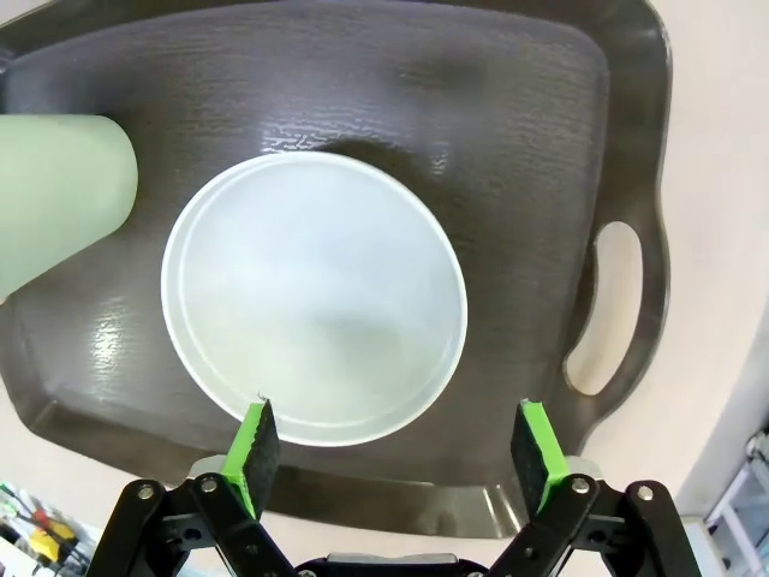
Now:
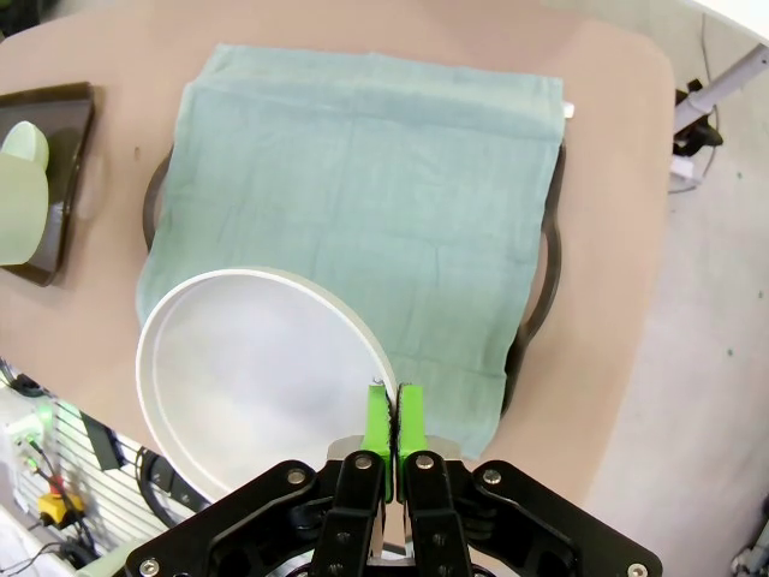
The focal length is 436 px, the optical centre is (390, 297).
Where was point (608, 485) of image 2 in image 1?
hidden
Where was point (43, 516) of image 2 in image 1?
[40, 557]
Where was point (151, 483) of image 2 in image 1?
hidden
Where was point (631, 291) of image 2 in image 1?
[745, 299]
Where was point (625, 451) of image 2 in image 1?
hidden
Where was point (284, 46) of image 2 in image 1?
out of view
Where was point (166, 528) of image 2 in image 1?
hidden
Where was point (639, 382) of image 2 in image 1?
hidden
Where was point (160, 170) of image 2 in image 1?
out of view
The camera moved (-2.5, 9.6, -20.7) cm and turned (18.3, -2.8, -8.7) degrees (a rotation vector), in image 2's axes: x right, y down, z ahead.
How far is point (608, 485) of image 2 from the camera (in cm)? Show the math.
Same point in image 1: hidden, so can't triangulate
Depth ~ 125.3 cm
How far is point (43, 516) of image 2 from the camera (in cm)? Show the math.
Same point in image 1: (40, 557)
Lens distortion: too large to triangulate
Depth ~ 60.1 cm
